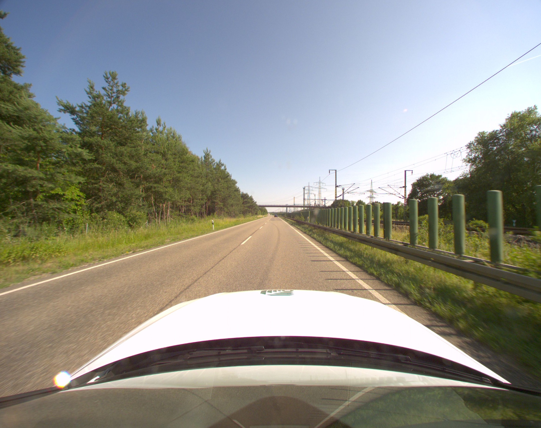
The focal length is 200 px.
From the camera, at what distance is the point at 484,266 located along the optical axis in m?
3.17

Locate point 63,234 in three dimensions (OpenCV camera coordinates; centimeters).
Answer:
(-984, 101, 944)

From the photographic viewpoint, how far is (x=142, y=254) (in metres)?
8.22

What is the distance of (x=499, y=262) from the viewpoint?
3.30 metres

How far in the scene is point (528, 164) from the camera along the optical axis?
28.5 meters

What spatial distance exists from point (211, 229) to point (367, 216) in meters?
16.5

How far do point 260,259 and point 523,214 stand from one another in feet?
172

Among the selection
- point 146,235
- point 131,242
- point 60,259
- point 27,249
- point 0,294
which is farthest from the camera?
point 146,235

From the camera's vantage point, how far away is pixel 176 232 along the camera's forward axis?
54.2 ft

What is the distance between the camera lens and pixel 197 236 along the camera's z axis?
582 inches

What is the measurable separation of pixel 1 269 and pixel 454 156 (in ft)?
98.2

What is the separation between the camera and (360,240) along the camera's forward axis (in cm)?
793

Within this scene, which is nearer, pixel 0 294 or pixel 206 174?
pixel 0 294

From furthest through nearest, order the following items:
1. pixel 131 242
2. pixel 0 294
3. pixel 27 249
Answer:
pixel 131 242, pixel 27 249, pixel 0 294

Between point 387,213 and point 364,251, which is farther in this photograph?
point 364,251

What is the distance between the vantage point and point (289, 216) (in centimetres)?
5250

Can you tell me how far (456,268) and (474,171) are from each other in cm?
5325

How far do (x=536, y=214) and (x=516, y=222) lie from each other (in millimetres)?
45898

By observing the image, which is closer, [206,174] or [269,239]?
[269,239]

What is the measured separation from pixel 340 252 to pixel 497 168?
44.0 metres

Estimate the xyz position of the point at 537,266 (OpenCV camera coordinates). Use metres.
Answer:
(3.61, 0.73, 2.78)

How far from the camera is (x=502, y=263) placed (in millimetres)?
3263

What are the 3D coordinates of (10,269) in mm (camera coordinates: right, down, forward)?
(-7369, 1562, 5660)
